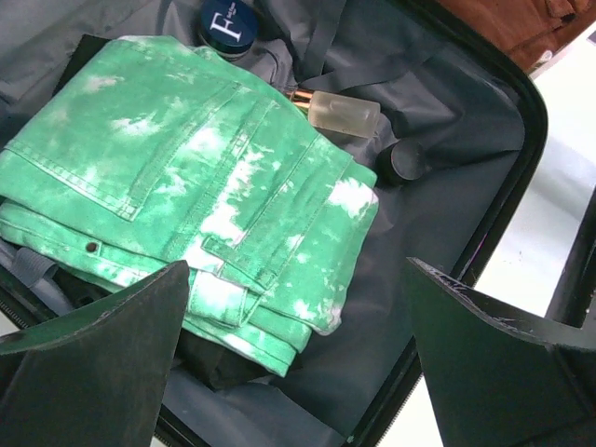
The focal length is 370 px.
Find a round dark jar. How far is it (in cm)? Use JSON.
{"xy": [228, 23], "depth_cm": 39.7}
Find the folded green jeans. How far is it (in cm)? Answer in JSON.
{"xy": [186, 177], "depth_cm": 28.7}
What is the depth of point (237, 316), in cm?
26.7
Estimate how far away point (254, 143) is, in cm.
31.6
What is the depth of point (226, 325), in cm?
26.8
